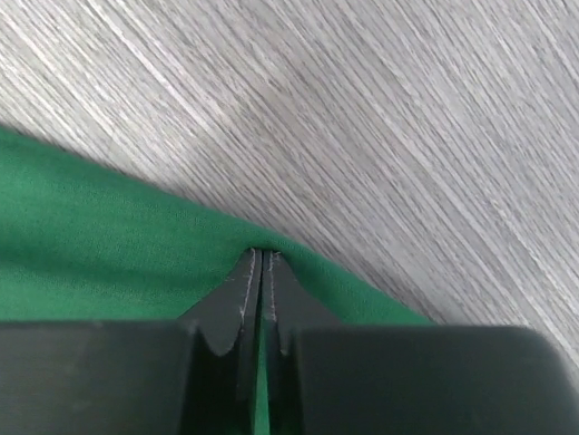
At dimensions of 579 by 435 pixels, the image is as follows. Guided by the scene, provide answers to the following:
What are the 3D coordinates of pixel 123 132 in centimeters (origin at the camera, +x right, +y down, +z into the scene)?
(-5.3, -2.7, 13.4)

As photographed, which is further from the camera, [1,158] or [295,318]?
[1,158]

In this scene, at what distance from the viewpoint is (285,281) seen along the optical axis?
0.11 meters

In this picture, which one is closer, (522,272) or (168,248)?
(168,248)

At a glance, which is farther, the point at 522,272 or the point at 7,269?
the point at 522,272

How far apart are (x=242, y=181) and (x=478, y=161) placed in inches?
3.31

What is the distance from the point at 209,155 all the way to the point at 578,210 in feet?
0.46

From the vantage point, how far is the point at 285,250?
5.78 inches

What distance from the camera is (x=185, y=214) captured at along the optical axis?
139 mm

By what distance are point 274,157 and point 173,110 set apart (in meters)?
0.04

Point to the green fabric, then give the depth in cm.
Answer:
(46, 231), 13.3 cm

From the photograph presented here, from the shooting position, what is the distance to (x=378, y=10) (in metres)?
0.14

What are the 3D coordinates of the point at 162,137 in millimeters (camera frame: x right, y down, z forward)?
(-41, -25, 137)

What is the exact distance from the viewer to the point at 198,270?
0.472ft

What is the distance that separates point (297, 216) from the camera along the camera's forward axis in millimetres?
149

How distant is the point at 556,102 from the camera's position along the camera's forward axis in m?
0.16

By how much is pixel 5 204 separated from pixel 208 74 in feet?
0.24

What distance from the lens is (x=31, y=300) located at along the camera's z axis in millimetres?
136
